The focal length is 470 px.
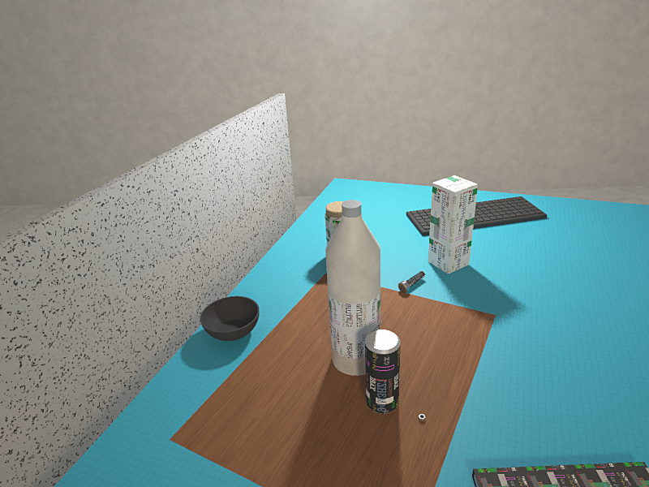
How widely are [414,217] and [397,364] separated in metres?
0.676

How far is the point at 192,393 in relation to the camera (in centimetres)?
82.0

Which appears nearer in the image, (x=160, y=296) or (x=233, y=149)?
(x=160, y=296)

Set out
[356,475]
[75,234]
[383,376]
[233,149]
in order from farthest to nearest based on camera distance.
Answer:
[233,149], [75,234], [383,376], [356,475]

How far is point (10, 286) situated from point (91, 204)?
20.2cm

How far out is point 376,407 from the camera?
29.56 inches

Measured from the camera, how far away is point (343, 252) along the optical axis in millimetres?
723

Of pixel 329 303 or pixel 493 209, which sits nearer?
pixel 329 303

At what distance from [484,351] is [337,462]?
350 mm

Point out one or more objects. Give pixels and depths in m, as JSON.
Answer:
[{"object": "box", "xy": [452, 223], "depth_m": 1.032}, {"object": "bolt", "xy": [410, 282], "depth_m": 1.045}, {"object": "bottle", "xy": [353, 288], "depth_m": 0.743}, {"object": "bowl", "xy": [230, 317], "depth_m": 0.985}]

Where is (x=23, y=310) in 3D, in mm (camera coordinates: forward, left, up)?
(785, 498, -111)

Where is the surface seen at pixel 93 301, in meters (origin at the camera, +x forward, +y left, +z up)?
(0.924, 0.449, -0.113)

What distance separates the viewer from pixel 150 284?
1.073 m

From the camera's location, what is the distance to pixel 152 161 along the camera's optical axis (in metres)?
1.038

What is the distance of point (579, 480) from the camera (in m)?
0.626

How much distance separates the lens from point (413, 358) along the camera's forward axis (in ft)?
2.833

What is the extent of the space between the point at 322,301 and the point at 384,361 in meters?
0.346

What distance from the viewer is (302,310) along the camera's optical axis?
3.302ft
